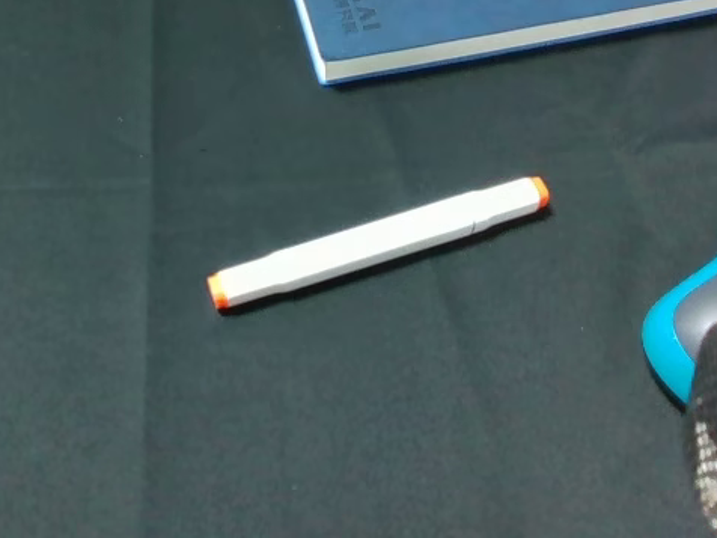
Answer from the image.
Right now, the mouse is 267 mm from the gripper tips.
